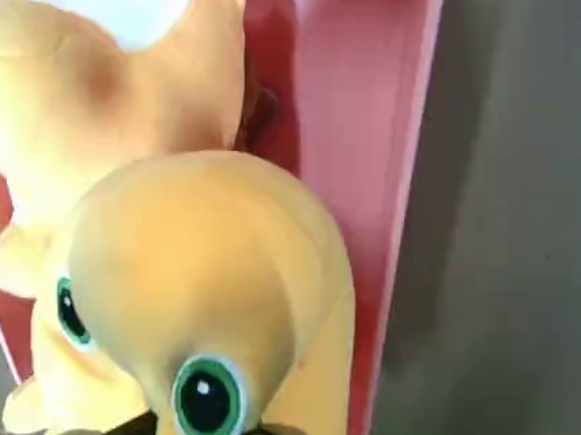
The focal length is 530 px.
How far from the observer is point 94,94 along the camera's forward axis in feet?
0.587

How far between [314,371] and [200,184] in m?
0.074

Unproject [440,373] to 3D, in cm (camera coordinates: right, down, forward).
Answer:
(11.0, 11.6, 39.8)

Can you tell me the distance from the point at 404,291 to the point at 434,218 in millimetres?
61

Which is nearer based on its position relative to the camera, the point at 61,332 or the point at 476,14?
the point at 61,332

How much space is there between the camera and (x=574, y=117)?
28.7cm

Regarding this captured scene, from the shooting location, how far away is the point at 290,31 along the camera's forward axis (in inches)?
11.43

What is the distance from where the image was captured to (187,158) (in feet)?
0.462

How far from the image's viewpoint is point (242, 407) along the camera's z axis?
0.361 feet

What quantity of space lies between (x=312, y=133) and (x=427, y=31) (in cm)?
13.2

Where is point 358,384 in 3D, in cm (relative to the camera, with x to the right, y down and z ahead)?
(4.1, 10.2, 32.3)

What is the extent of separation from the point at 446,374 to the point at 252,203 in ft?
1.039

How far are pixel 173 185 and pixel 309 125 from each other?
0.195 m

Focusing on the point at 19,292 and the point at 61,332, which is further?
the point at 19,292

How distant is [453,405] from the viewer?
16.26 inches

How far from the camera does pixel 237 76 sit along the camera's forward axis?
0.228 meters

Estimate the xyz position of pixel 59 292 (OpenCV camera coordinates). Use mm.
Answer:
(-63, 21, 139)

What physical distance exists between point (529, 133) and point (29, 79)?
0.820ft

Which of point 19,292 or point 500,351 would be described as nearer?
point 19,292

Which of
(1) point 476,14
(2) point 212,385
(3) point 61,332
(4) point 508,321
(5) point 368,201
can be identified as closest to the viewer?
(2) point 212,385

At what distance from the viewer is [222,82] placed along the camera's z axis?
8.62 inches

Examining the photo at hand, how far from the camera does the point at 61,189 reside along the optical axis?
0.621ft

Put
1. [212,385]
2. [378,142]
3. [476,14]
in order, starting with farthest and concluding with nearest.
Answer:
1. [378,142]
2. [476,14]
3. [212,385]
